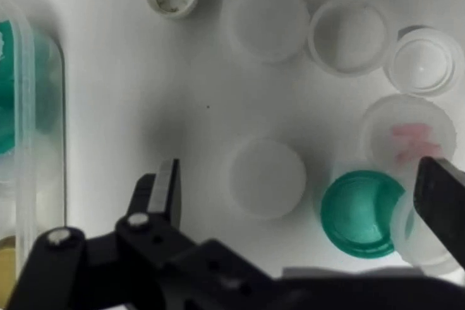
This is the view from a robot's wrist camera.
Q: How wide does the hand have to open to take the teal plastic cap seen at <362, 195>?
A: 3.1 centimetres.
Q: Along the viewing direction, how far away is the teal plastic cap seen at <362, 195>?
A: 20.2 centimetres.
